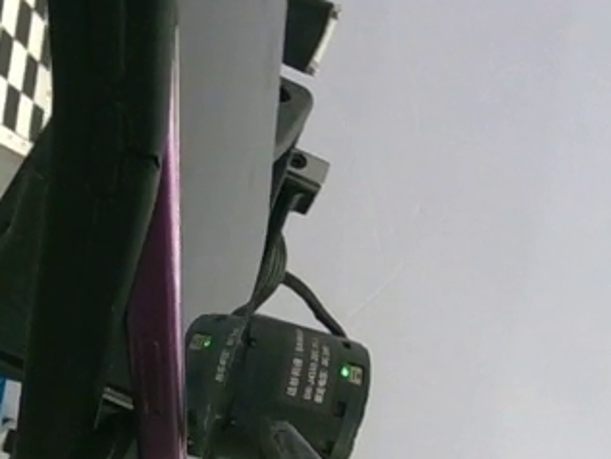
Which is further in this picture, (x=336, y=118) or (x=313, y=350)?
(x=336, y=118)

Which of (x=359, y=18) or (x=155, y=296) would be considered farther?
(x=359, y=18)

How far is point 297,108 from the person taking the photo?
0.777 ft

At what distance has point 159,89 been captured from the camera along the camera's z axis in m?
0.086

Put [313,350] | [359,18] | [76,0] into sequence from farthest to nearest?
[359,18] > [313,350] > [76,0]

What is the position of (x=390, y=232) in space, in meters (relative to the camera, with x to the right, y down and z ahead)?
(0.082, 0.005, 0.855)

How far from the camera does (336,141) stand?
2.803 feet

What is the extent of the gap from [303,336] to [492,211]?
586mm

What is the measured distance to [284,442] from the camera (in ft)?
0.382

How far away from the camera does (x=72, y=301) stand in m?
0.102

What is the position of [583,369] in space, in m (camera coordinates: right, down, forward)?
(0.274, 0.142, 0.858)

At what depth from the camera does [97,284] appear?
0.100m

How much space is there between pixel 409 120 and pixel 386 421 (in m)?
0.304

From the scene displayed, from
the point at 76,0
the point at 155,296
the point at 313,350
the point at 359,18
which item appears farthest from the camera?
the point at 359,18

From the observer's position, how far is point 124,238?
0.096 m

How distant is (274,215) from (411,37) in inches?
25.32

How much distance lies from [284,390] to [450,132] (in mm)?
606

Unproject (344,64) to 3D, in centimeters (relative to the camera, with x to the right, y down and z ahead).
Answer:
(3.4, -16.1, 85.4)

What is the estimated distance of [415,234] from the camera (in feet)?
2.806

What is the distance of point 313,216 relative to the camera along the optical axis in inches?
33.62

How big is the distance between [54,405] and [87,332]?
0.055 ft

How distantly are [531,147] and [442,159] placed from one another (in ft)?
0.280
